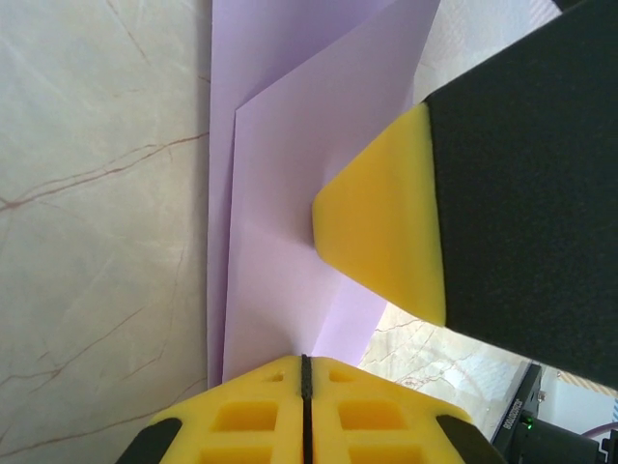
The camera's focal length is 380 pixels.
The 3D distance between the spot at pixel (494,291) and the spot at pixel (98,79) comes to 7.3 centimetres.
In camera coordinates, the spot at pixel (75,388) has a depth of 6.8 centimetres.
The spot at pixel (387,194) has a depth from the camera of 6.5 centimetres.
The spot at pixel (469,375) lies at roughly 25.0 centimetres from the camera.
Comparing the spot at pixel (197,112) with the spot at pixel (314,346), the object at greater depth is the spot at pixel (314,346).
The spot at pixel (494,291) is at a depth of 5.4 centimetres.
